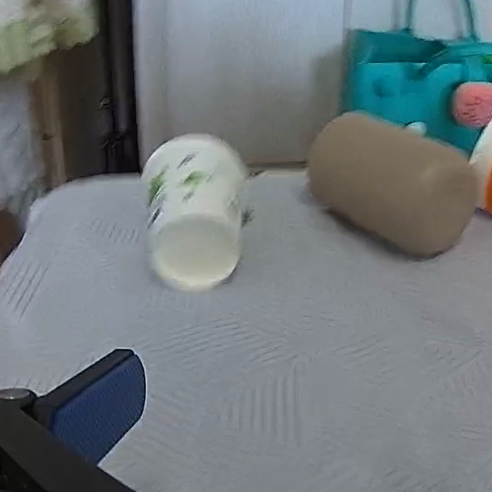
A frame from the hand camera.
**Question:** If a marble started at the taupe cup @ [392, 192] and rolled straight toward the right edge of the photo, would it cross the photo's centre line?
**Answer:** no

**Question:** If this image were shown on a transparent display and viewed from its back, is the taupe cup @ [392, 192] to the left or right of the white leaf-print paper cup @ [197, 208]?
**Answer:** left

